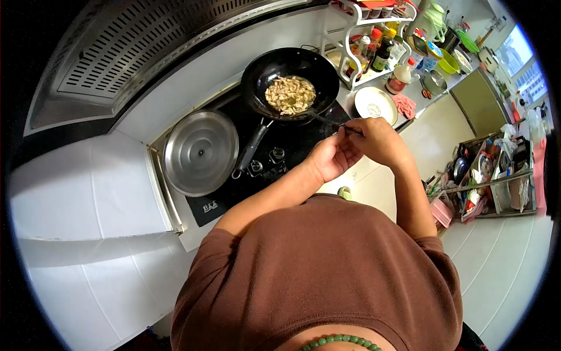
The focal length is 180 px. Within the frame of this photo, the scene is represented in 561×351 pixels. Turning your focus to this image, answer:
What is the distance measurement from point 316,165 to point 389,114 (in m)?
0.556

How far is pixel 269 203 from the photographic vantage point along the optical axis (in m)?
0.334

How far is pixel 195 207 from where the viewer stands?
647 millimetres

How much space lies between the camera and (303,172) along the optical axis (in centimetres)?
33.0

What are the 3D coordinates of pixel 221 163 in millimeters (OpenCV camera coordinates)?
(-218, -40, 590)

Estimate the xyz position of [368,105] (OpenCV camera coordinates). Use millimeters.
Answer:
(358, -297, 673)

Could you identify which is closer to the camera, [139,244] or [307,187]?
[307,187]

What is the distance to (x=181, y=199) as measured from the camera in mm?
656

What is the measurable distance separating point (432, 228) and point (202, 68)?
814mm

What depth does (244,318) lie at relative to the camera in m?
0.143

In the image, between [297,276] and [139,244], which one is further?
[139,244]

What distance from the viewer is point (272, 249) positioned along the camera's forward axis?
0.743 feet

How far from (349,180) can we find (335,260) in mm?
1330

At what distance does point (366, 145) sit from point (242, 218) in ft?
0.854

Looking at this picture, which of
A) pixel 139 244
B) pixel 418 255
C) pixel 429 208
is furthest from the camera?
pixel 139 244

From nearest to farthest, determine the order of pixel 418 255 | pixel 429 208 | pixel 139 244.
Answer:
pixel 418 255 < pixel 429 208 < pixel 139 244

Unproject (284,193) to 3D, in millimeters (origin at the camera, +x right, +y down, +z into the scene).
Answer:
(0, 34, 333)

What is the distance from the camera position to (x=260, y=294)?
17.0 cm

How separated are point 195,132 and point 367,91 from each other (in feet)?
2.367

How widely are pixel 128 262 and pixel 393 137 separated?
3.376 ft

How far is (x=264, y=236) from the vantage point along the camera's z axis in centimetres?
25.0

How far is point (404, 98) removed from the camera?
2.177ft
